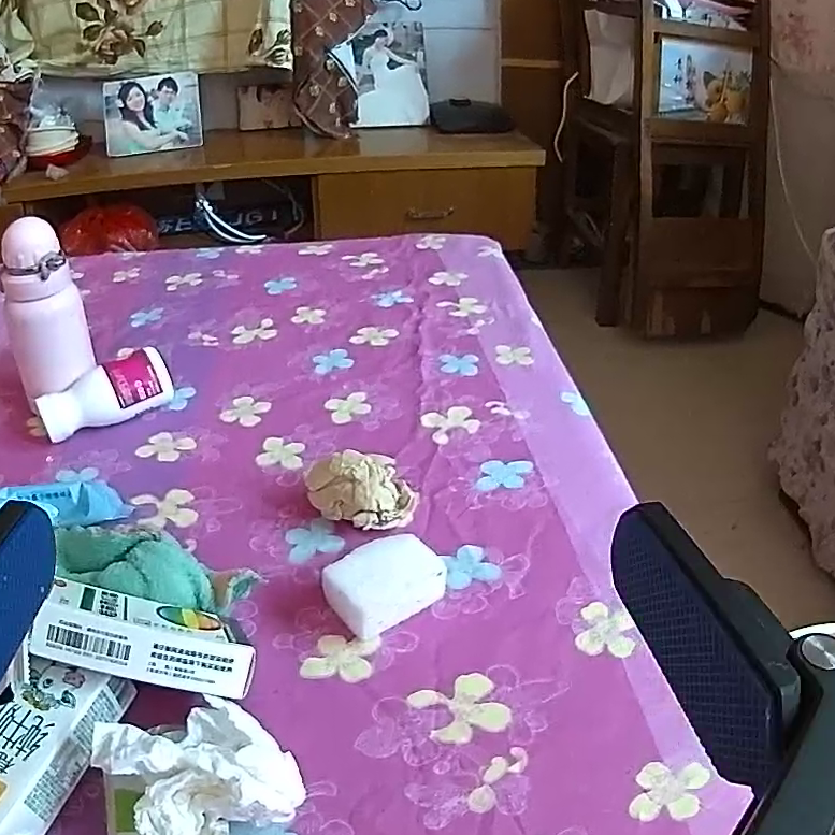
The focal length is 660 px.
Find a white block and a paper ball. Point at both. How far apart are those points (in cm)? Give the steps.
White block: pixel (385, 586), depth ≈ 33.0 cm
Paper ball: pixel (358, 489), depth ≈ 39.3 cm
Difference in the image plane ≈ 3.9 cm
Depth difference = 39.3 - 33.0 = 6.3 cm
Total distance = √(difference in the image plane² + depth difference²) = √(3.9² + 6.3²) = 7.4 cm
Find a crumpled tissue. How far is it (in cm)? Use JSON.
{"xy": [200, 774], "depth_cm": 21.5}
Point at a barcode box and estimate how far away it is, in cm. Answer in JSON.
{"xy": [146, 639], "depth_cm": 26.8}
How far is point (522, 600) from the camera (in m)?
0.346
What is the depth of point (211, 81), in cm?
167.7
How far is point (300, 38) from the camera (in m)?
1.415
